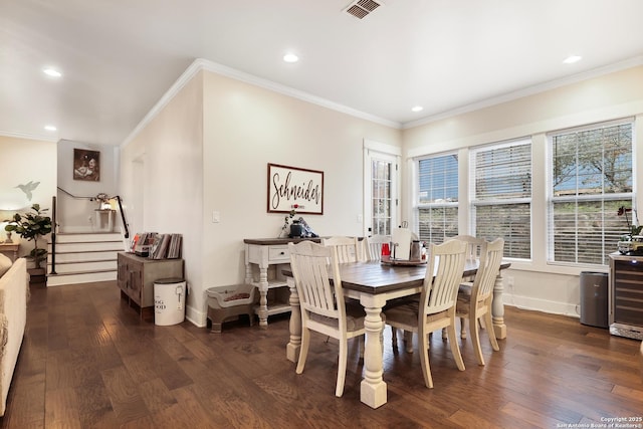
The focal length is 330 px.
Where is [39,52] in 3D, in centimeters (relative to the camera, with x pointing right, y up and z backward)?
(-281, 161, -330)

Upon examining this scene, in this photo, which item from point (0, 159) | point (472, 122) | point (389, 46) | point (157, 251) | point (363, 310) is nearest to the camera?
point (363, 310)

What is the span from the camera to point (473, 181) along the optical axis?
488 centimetres

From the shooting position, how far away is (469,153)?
16.0 feet

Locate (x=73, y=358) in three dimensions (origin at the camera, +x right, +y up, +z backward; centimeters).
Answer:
(-201, -117, -269)

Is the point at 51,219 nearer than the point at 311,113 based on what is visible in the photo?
No

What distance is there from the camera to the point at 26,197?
6.34 m

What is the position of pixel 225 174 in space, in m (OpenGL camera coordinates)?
(-1.07, 0.45, -3.69)

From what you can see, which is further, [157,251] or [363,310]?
[157,251]

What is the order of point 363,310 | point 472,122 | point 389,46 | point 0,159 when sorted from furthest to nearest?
point 0,159
point 472,122
point 389,46
point 363,310

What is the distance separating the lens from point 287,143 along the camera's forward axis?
13.9 ft

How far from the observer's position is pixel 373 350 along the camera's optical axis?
2.04 m

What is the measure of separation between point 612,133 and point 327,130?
3356mm

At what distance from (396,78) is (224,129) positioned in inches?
83.2

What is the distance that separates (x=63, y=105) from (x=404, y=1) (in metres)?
4.98

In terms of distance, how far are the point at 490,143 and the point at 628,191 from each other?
160 centimetres

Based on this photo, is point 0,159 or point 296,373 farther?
point 0,159

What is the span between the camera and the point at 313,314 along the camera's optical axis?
2385 mm

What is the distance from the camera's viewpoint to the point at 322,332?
2285mm

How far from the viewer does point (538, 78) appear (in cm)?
395

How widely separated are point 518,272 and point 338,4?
387 centimetres

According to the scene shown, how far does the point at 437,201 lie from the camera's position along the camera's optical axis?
5320mm

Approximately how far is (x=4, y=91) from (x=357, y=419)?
5.62m
